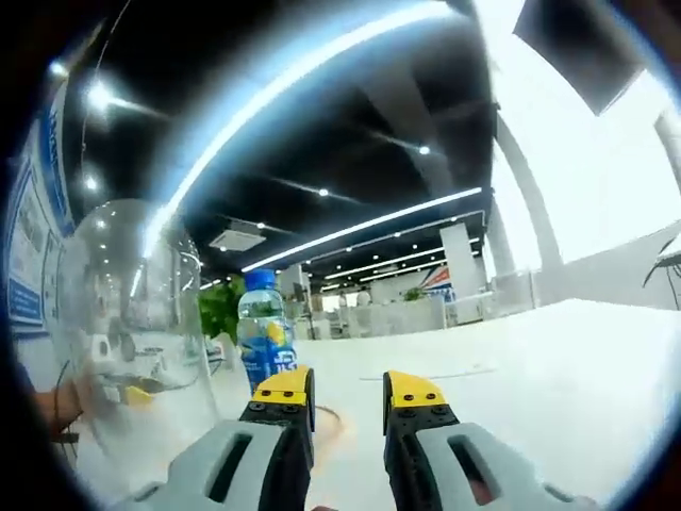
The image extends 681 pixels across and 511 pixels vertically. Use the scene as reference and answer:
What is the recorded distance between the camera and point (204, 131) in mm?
1779

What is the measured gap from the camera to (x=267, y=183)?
298.6 centimetres

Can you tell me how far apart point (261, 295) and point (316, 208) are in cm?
364.5

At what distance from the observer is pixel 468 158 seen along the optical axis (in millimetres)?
2855

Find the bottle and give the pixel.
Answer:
[262,339]

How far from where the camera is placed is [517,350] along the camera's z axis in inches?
14.45

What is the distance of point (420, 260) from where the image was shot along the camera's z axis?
501.9 centimetres

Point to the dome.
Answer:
(128,319)

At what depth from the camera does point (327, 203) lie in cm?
366.1

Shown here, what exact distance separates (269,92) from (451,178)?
303.8 centimetres

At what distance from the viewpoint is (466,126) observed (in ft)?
7.460

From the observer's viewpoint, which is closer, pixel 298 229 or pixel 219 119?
pixel 219 119

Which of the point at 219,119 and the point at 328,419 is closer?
the point at 328,419

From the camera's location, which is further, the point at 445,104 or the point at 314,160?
the point at 314,160

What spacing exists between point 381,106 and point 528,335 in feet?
8.211

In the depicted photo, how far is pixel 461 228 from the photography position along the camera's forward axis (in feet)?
15.325

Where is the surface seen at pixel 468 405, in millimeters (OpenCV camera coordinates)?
(164, 199, 233)

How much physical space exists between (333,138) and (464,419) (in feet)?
9.298

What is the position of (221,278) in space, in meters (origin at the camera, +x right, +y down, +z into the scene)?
(-3.216, 0.428, 5.014)
